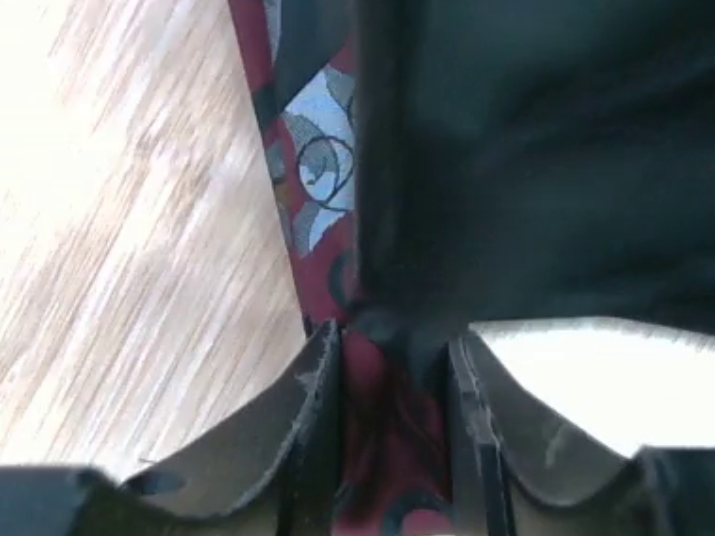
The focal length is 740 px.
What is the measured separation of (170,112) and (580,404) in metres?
0.11

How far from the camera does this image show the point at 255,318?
0.16m

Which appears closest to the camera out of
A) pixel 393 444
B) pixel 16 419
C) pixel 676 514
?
pixel 676 514

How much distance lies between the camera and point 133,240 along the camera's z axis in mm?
156

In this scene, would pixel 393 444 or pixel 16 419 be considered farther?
pixel 16 419

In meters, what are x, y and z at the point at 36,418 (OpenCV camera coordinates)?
(-0.068, 0.032, 0.164)

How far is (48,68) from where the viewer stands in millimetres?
149

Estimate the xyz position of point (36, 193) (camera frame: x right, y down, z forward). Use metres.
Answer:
(-0.065, -0.015, 0.154)

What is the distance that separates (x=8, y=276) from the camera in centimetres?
15.8

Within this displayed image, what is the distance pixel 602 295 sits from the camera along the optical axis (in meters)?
0.15

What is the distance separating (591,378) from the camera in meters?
0.16

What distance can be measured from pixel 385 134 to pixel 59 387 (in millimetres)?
88

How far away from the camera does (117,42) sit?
0.485 ft

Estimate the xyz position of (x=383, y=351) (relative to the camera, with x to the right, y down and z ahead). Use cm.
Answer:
(0.5, 1.6, 14.1)

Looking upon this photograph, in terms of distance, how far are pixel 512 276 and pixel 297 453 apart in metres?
0.08

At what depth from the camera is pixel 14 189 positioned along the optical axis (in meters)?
0.15

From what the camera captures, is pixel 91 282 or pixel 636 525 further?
pixel 91 282

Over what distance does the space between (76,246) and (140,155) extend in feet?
0.08

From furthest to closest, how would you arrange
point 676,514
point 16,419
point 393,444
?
point 16,419, point 393,444, point 676,514

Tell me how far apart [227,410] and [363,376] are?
37 millimetres

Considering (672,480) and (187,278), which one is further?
(187,278)

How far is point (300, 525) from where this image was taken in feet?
0.28
